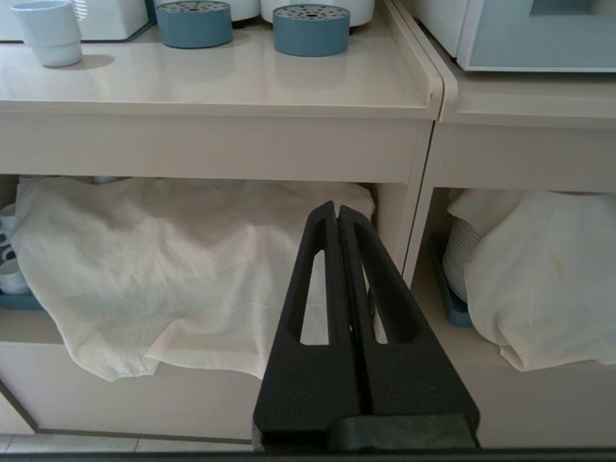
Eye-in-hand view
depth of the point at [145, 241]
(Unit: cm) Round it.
77
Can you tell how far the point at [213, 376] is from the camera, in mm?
843
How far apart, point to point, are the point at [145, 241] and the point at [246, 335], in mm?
258
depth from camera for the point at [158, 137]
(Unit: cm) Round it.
51
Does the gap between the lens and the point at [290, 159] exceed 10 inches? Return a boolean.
true
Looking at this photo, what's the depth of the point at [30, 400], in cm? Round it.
95
